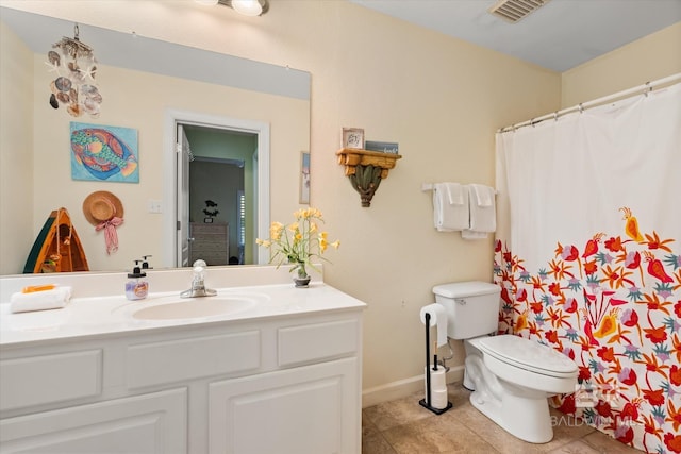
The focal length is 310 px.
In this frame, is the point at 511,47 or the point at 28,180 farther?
the point at 511,47

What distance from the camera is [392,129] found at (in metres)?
1.92

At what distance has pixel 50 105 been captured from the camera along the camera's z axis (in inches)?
48.2

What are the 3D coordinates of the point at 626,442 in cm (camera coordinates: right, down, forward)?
(146, 110, 158)

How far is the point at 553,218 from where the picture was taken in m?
1.92

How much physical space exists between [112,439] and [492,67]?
284 centimetres

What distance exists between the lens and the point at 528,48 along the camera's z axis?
2.19 metres

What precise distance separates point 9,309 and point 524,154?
2.72m

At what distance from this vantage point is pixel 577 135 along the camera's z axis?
5.92ft

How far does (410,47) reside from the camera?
6.42ft

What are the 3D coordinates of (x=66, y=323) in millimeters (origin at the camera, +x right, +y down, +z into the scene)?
(-845, 298, 956)

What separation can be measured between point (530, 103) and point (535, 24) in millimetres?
627

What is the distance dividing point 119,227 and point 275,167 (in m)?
0.73

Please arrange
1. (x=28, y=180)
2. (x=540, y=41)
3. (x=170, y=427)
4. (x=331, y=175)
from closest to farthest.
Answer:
1. (x=170, y=427)
2. (x=28, y=180)
3. (x=331, y=175)
4. (x=540, y=41)

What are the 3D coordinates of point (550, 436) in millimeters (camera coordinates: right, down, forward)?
(1085, 1082, 1601)

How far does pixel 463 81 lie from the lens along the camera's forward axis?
2148 mm

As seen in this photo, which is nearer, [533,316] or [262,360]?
[262,360]

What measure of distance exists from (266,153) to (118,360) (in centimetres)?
106

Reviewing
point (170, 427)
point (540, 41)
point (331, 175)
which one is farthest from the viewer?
point (540, 41)

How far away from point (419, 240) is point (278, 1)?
1570 millimetres

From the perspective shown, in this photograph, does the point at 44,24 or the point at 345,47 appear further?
the point at 345,47

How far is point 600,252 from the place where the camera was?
1.70 m

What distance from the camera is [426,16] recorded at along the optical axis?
1.88 meters
